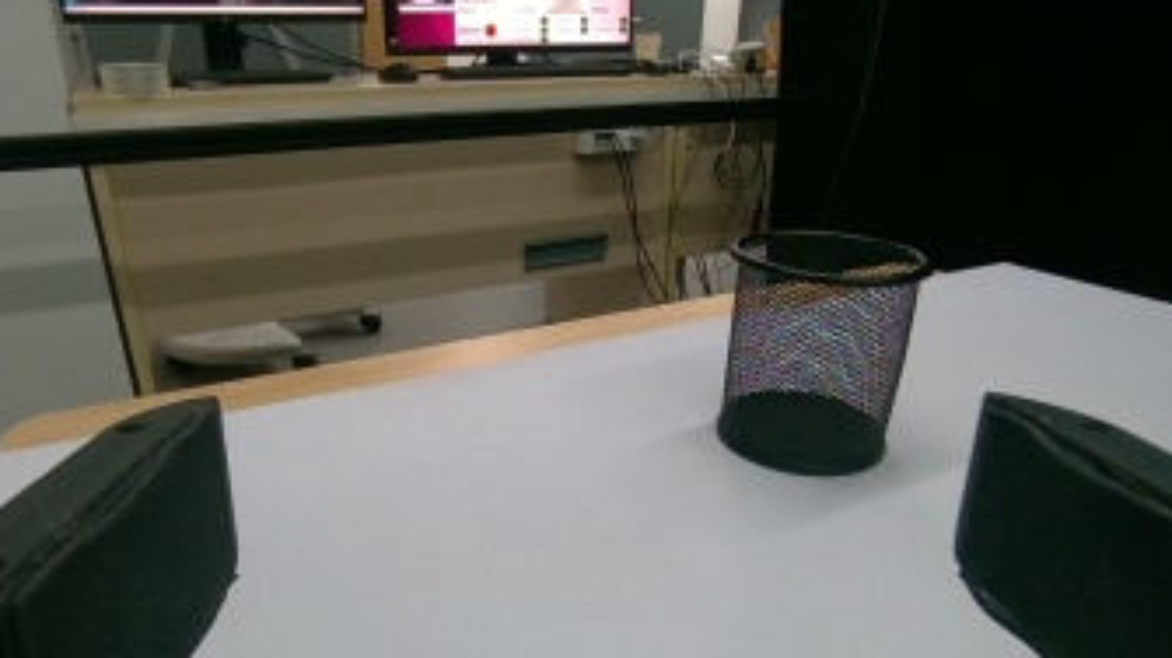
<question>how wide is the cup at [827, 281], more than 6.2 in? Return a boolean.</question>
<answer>False</answer>
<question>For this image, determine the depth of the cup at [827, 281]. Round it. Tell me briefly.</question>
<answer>In camera coordinates, the cup at [827, 281] has a depth of 32 cm.</answer>
